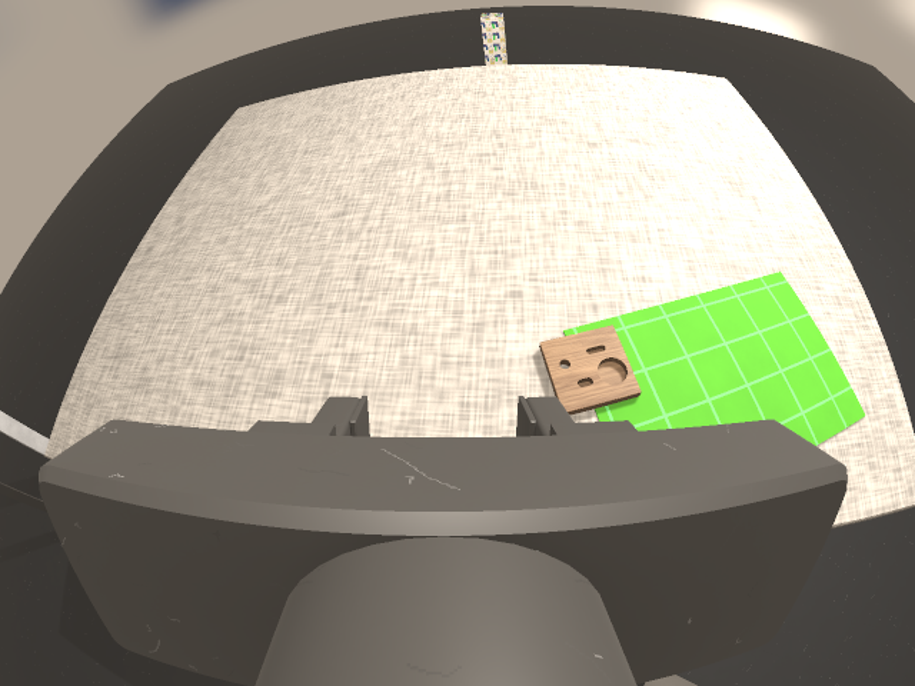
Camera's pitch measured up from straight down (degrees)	32
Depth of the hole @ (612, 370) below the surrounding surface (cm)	1
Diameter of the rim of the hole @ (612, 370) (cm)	3
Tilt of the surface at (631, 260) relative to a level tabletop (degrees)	0
